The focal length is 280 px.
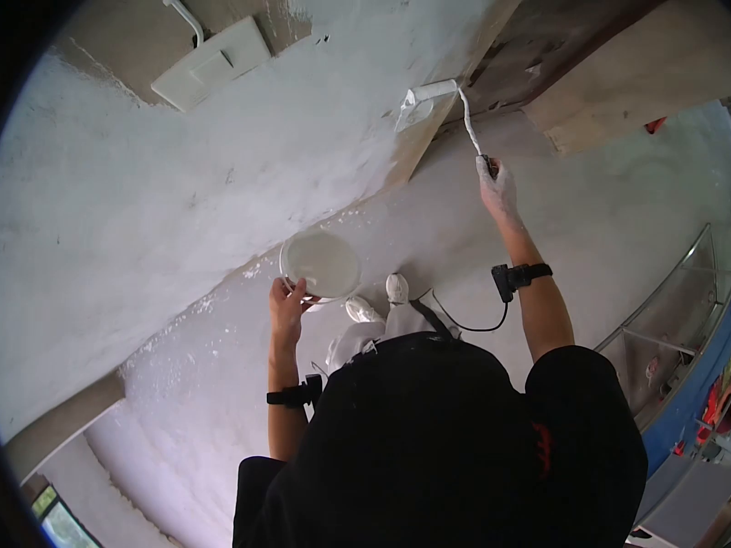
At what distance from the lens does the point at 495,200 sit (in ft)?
1.454

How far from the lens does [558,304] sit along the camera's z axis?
374 millimetres

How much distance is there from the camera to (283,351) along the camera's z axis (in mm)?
452

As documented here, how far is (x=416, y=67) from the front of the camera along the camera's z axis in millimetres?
385

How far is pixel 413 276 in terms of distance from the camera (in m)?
1.447

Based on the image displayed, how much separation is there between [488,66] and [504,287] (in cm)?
90.3

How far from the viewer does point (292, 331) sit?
47.0cm

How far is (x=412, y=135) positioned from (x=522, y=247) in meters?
0.499

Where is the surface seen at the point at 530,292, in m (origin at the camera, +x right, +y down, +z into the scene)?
(0.271, 0.029, 0.405)

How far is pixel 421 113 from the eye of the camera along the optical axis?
59.7 cm

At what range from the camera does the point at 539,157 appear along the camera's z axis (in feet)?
4.618

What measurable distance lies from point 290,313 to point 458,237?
1.200 metres

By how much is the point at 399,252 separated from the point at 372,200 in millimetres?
307

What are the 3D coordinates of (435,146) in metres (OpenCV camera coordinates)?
(0.382, -0.743, 1.469)

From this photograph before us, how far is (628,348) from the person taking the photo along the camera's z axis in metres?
1.453

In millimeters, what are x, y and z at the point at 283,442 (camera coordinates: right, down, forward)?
(-143, 270, 387)

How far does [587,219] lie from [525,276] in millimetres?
1497
